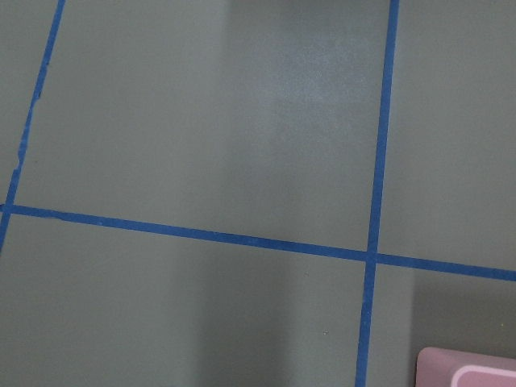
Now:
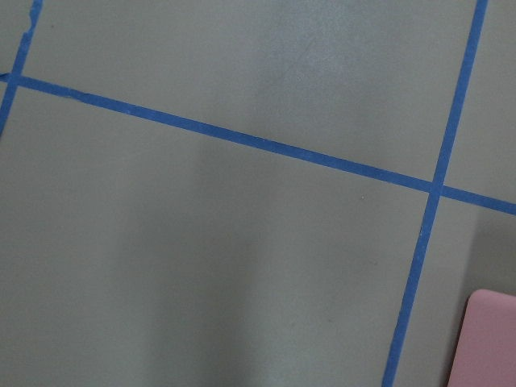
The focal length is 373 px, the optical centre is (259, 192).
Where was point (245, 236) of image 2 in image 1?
[207, 321]
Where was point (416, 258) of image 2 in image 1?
[363, 323]
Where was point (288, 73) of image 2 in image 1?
[229, 173]
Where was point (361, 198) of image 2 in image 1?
[305, 274]
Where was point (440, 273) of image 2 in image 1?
[387, 335]
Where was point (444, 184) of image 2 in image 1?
[378, 252]
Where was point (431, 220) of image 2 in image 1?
[371, 286]
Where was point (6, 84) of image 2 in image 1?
[1, 213]
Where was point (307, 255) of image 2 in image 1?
[264, 332]
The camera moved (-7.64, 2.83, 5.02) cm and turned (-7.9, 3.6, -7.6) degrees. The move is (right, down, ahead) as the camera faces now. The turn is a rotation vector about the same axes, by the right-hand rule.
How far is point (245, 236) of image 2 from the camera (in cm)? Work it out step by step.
Same point in image 1: (207, 321)
Lens distortion: small
Corrected for the turn = (207, 321) rotated by (7.9, -3.6, 7.6) degrees = (172, 258)
Shift in x = 172 - 245 = -73 px
Pixels from centre = 172 - 259 = -87 px
Depth = (focal length · move right - pixels from centre · move ahead) / shift = (373 · (-7.64) - (-87) · 5.02) / (-73) = (-2849.72 - (-436.74)) / (-73) = -2412.98 / (-73) = 33.1 cm
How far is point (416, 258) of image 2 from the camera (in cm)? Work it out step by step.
Same point in image 1: (363, 323)
Lens distortion: small
Corrected for the turn = (363, 323) rotated by (7.9, -3.6, 7.6) degrees = (321, 277)
Shift in x = 321 - 416 = -95 px
Pixels from centre = 321 - 259 = 62 px
Depth = (focal length · move right - pixels from centre · move ahead) / shift = (373 · (-7.64) - 62 · 5.02) / (-95) = (-2849.72 - 311.24) / (-95) = -3160.96 / (-95) = 33.3 cm
